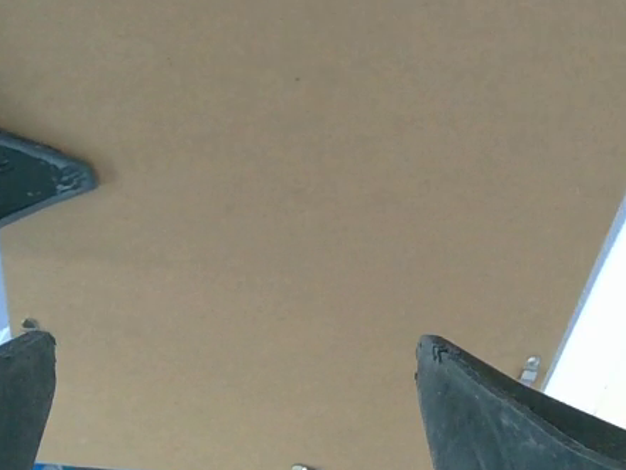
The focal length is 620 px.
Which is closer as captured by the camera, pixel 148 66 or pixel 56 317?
pixel 148 66

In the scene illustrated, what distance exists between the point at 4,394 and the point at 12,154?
184 millimetres

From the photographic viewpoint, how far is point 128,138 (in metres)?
0.277

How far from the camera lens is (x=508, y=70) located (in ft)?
0.916

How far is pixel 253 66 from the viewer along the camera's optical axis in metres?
0.267

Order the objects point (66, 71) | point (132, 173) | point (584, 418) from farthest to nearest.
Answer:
1. point (132, 173)
2. point (66, 71)
3. point (584, 418)

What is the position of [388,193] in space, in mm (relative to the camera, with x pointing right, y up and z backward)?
(35, 19, -300)

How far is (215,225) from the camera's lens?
0.302 metres

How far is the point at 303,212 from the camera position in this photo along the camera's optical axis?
0.990ft

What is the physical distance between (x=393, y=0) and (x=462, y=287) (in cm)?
14.8

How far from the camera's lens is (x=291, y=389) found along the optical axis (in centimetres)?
35.4

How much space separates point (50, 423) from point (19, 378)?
26.2 cm

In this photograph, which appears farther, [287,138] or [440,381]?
[287,138]

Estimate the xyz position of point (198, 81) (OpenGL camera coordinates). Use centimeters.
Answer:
(-5.1, 6.7, -26.9)

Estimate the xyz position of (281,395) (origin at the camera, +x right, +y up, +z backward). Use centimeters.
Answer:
(-1.9, -9.4, -35.5)

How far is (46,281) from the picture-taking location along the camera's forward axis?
12.10 inches

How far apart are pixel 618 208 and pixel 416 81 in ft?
0.408

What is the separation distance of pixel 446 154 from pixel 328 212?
61 millimetres

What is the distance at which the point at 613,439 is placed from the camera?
0.285ft

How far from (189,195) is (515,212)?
0.159m

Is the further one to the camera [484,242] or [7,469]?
[484,242]

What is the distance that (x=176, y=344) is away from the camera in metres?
0.333

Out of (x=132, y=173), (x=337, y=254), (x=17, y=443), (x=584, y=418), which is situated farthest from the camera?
(x=337, y=254)
